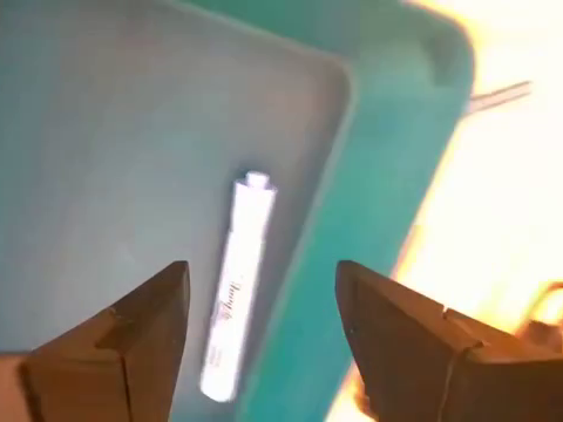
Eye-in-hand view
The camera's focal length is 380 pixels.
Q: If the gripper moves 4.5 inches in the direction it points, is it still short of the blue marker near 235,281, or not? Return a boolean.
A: false
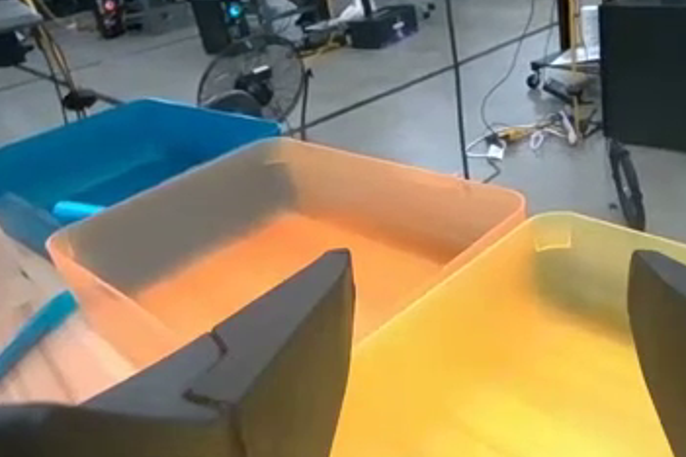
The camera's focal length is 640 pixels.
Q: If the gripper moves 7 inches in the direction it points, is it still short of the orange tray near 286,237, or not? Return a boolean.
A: true
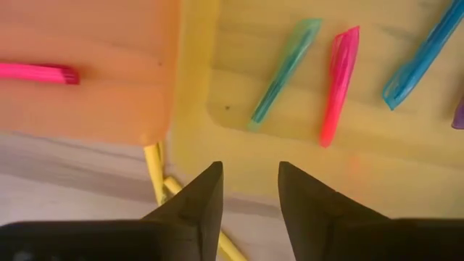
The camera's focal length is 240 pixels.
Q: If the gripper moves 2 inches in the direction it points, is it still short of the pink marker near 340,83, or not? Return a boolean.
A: true
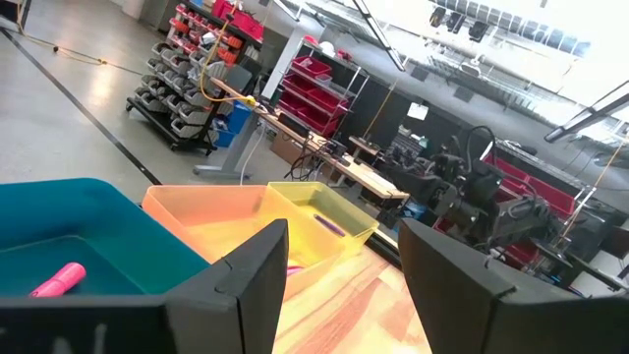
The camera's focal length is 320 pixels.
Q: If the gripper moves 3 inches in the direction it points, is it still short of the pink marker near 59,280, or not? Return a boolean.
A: true
